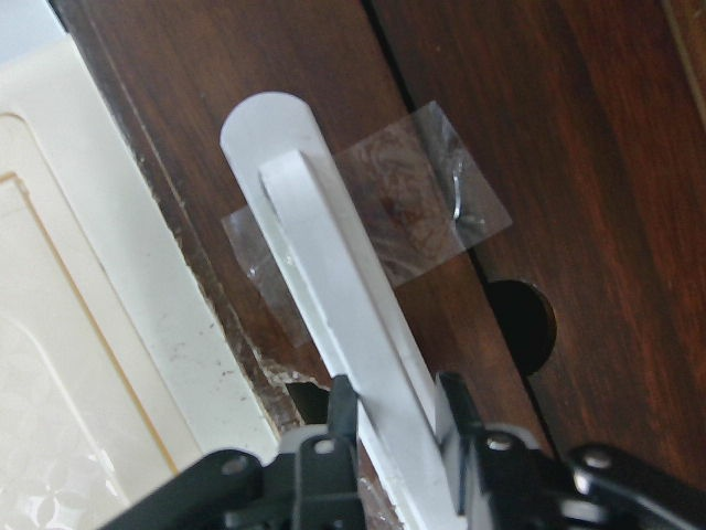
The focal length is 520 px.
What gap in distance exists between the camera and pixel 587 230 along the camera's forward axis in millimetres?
193

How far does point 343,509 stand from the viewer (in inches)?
3.52

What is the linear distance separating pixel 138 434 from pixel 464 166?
162mm

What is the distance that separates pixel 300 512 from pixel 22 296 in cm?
15.7

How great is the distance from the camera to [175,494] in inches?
3.83

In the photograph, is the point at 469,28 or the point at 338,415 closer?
the point at 338,415

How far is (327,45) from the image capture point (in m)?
0.17

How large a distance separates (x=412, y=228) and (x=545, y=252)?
0.168 ft

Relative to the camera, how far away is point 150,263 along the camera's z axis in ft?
0.63

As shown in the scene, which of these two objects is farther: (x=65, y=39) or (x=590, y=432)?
(x=590, y=432)

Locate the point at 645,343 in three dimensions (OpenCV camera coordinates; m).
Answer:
(0.111, 0.032, 0.201)

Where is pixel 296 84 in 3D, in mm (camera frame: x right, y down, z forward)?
(-22, -61, 176)

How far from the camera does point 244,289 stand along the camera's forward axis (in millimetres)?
183

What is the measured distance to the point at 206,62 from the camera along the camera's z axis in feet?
0.57

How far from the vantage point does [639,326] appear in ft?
0.66

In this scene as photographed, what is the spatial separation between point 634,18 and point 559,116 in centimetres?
4.3

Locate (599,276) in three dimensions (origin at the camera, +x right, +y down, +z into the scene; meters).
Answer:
(0.090, 0.005, 0.196)

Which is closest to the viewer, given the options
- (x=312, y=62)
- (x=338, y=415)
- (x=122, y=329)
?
(x=338, y=415)

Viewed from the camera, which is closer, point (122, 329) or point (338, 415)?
point (338, 415)

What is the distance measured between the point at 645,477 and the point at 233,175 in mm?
146

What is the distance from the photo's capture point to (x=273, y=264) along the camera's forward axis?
181 millimetres

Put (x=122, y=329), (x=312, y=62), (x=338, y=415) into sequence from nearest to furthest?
1. (x=338, y=415)
2. (x=312, y=62)
3. (x=122, y=329)

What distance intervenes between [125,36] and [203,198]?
0.06 metres
